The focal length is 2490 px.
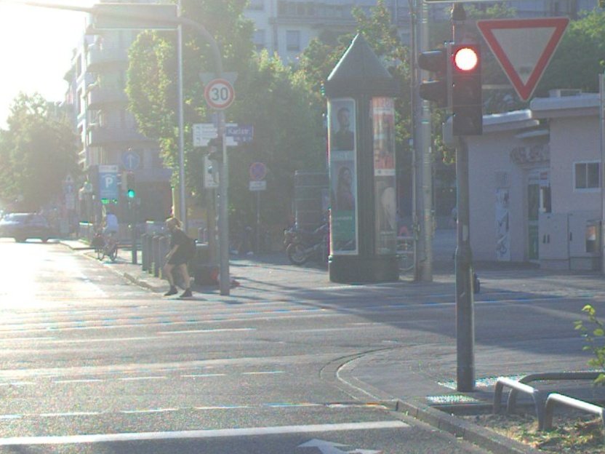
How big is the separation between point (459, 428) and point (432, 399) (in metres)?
2.09

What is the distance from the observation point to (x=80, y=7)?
4841cm

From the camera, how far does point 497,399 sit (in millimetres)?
20651

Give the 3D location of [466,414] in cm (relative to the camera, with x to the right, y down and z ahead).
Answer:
(128, 145, 1941)

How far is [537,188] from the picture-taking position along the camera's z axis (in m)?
67.3

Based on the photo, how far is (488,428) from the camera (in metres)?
18.2

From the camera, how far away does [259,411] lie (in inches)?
847

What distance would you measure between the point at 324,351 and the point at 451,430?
33.8 ft

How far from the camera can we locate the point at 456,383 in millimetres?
23242

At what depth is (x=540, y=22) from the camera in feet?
72.2

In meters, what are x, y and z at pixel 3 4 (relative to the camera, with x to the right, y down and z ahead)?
(-5.72, -4.24, 48.00)

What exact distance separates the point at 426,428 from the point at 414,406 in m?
2.16

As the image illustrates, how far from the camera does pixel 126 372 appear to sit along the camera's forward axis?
2556 cm

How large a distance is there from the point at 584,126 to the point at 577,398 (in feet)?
126

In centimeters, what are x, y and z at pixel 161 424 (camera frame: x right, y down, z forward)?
(-109, 151, 1920)

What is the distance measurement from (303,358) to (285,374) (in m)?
1.98

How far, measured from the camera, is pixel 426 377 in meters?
24.3
